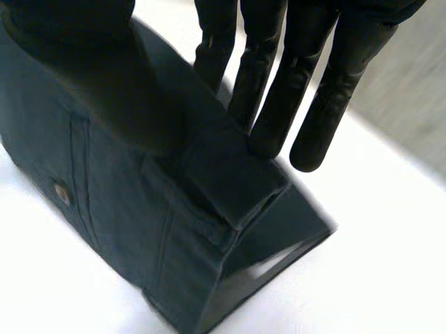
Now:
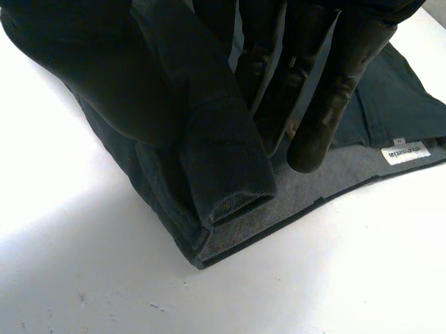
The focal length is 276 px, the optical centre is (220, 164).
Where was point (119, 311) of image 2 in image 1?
out of view
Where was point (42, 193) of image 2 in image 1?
out of view
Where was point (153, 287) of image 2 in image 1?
out of view
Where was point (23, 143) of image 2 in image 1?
out of view
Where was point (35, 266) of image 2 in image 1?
out of view
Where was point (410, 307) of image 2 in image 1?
out of view
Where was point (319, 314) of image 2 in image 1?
out of view
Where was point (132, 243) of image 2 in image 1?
out of view
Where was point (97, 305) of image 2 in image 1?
out of view
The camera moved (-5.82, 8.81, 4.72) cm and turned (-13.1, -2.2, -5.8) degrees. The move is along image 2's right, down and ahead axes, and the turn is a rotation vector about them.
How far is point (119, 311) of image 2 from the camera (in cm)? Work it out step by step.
In image 1: out of view, so can't triangulate
Depth by eye ≈ 12.9 cm
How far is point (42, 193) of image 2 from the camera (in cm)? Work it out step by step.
In image 1: out of view, so can't triangulate
Depth by eye ≈ 14.3 cm
